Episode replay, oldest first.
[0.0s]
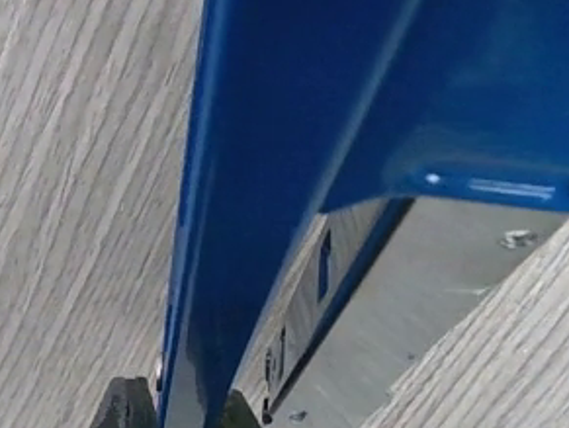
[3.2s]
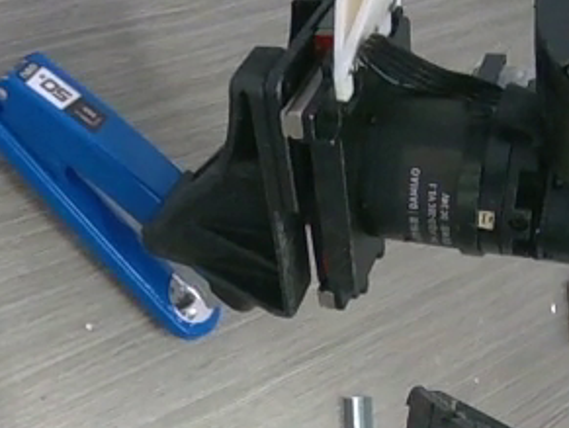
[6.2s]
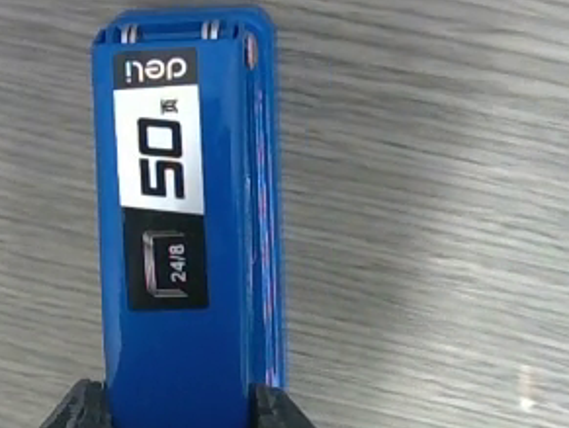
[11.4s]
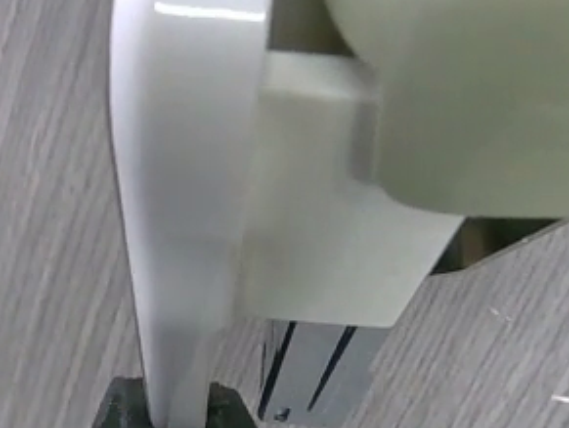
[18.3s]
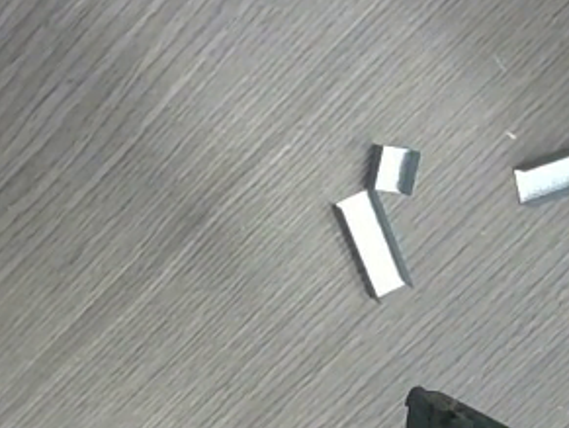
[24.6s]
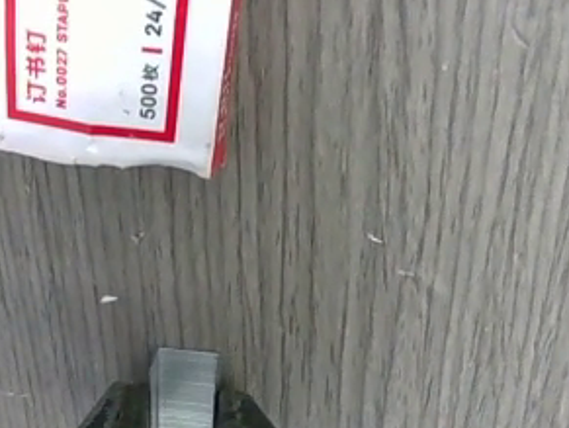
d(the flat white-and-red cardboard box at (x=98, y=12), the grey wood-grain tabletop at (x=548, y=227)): 7.8cm
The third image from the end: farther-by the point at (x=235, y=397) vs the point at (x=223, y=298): 5.4cm
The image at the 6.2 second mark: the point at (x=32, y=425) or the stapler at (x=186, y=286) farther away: The point at (x=32, y=425)
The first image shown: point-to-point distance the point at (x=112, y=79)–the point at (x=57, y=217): 3.4cm
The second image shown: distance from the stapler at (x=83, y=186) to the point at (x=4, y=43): 8.4cm
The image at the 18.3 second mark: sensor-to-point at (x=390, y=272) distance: 26.0cm
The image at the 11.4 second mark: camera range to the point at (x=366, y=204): 7.1cm
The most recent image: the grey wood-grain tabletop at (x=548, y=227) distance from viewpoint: 13.1cm
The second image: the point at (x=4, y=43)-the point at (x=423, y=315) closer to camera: The point at (x=4, y=43)
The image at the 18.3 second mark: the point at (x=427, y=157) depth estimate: 25.9cm
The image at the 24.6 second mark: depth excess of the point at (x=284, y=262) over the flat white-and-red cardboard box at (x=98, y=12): 2.8cm
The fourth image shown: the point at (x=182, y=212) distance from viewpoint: 6.3cm
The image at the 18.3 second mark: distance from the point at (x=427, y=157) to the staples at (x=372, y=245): 3.3cm
